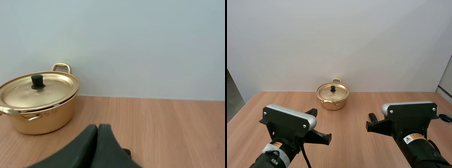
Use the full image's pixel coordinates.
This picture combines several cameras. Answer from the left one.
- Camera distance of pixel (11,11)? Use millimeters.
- Roughly 439 millimeters.
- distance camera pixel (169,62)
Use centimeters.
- Roughly 45.3 centimeters.
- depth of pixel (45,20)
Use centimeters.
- Roughly 44.0 centimeters.
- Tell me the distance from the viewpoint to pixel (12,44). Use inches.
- Roughly 18.8 inches.
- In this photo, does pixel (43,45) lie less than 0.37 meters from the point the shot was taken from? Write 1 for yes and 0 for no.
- 0
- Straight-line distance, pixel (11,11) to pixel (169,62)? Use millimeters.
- Roughly 388 millimeters.
